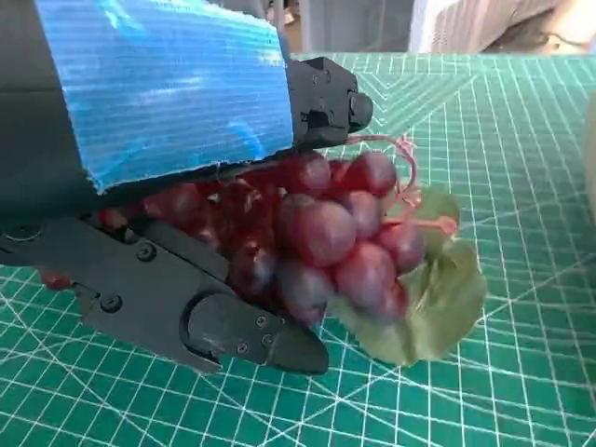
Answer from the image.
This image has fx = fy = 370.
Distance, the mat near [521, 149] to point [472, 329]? I get 0.121m.
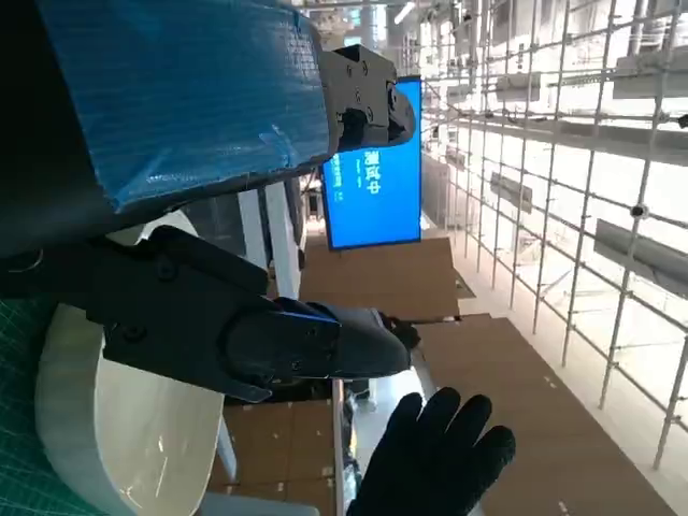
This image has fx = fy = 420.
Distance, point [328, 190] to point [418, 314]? I get 2.495m.
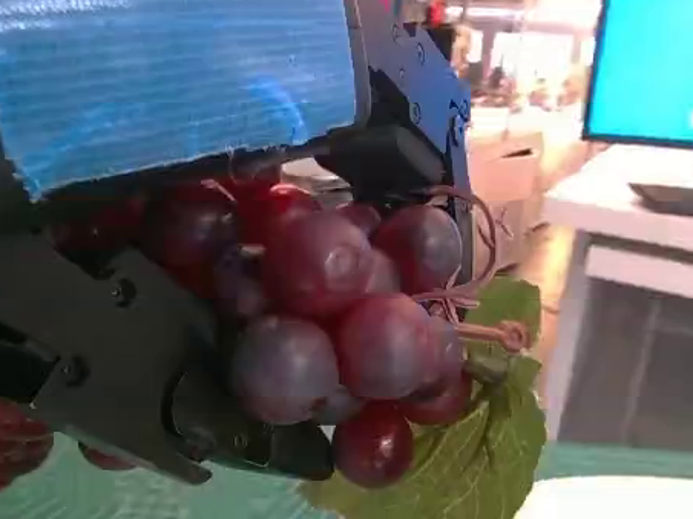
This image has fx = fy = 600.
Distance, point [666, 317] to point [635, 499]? I get 1.141m.
